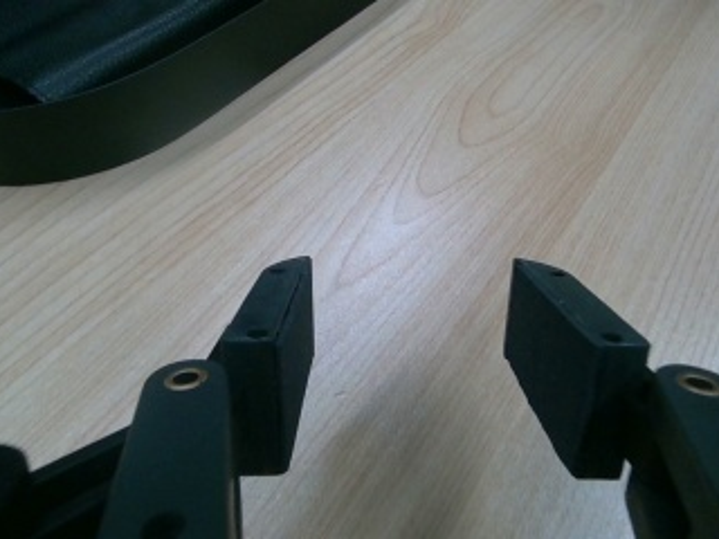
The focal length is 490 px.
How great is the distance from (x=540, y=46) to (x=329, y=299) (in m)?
0.158

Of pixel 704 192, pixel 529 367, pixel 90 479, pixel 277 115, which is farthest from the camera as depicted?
pixel 277 115

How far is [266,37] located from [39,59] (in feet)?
0.284

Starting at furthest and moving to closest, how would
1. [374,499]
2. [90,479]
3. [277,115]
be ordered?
[277,115]
[374,499]
[90,479]

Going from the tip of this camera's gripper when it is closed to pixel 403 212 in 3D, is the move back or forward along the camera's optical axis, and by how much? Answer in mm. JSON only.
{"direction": "forward", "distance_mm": 50}

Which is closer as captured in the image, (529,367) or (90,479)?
(90,479)

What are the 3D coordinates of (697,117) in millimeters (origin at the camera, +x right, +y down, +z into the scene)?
(129, -58, 183)

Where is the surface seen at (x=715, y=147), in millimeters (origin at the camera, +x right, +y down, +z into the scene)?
(129, -44, 173)

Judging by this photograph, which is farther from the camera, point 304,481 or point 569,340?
point 304,481

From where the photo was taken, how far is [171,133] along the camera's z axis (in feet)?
0.613

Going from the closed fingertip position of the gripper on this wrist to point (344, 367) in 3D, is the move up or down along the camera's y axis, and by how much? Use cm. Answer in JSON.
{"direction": "down", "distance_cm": 1.9}

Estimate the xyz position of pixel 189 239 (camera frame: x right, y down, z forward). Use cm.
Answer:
(-5.6, -1.0, 16.2)

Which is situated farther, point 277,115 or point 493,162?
point 277,115

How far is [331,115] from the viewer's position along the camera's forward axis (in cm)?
19.6

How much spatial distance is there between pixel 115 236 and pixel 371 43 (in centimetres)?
14.2

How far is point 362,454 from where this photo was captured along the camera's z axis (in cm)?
11.9

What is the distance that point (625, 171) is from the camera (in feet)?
0.553

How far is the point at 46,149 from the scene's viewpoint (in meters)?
0.168

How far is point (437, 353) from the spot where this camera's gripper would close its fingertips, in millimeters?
27

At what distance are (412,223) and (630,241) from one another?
2.69 inches

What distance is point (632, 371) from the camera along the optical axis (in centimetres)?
6.9

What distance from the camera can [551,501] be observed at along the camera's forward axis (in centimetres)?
11.0

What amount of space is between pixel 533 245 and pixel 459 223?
2.4 centimetres

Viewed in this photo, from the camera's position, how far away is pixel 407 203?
0.546 ft

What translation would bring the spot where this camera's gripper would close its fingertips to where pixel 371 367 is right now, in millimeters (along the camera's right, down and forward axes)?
(-7, 19, 19)

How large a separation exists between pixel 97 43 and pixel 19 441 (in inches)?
5.90

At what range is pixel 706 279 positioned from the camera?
14.2 centimetres
